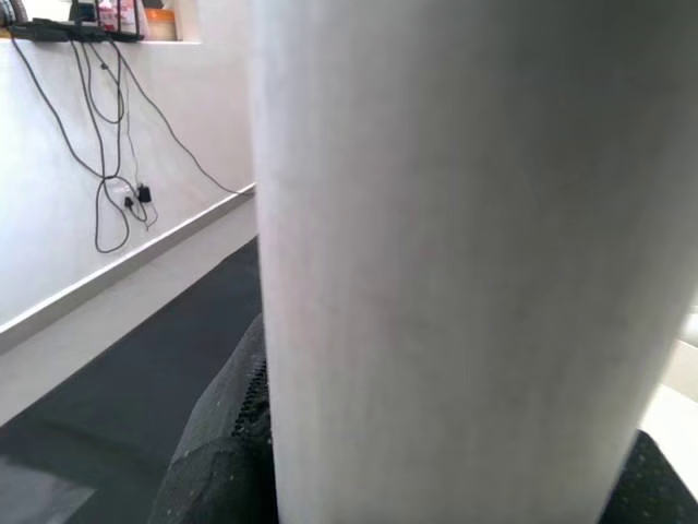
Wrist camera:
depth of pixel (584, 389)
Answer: About 2.0 inches.
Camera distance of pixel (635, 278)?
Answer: About 1.8 inches.
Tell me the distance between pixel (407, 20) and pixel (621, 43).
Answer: About 0.7 inches.
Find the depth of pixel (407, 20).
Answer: About 1.3 inches.
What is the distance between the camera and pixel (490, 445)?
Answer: About 2.1 inches.
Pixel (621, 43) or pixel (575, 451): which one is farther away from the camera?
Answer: Pixel (575, 451).
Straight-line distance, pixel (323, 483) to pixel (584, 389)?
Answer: About 1.4 inches.
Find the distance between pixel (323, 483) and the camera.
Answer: About 2.3 inches.
